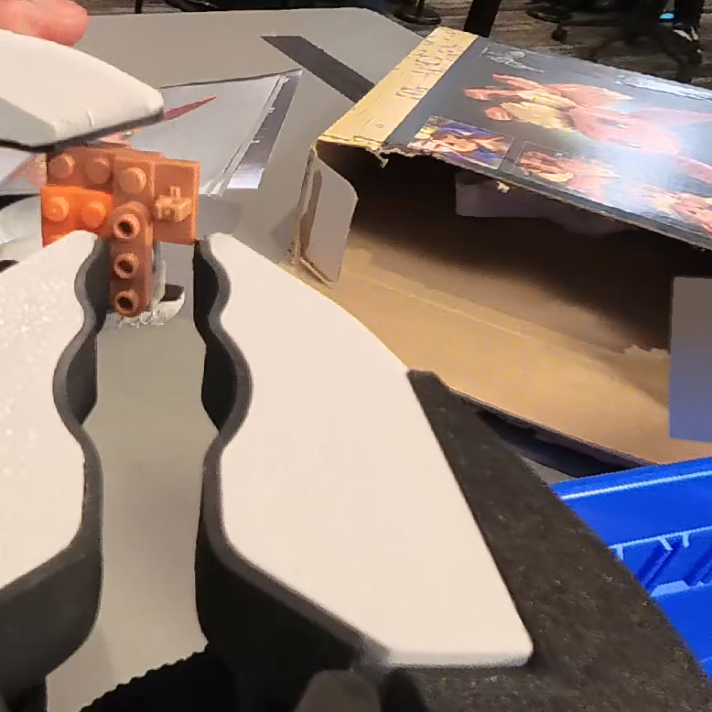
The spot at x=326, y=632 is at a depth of 7.0 centimetres.
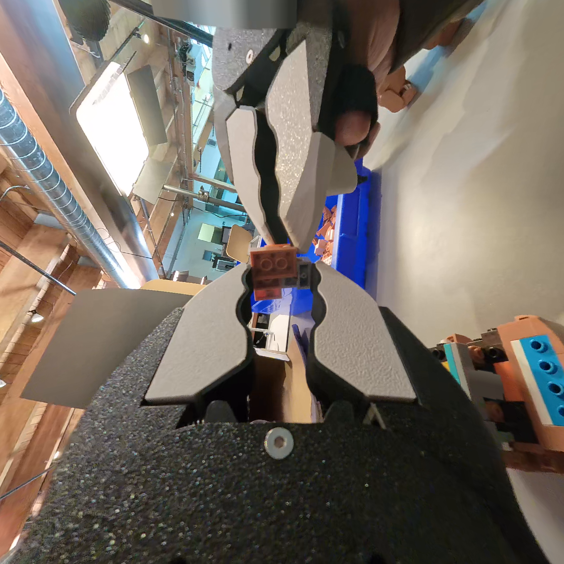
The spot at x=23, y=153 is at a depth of 181.8 centimetres.
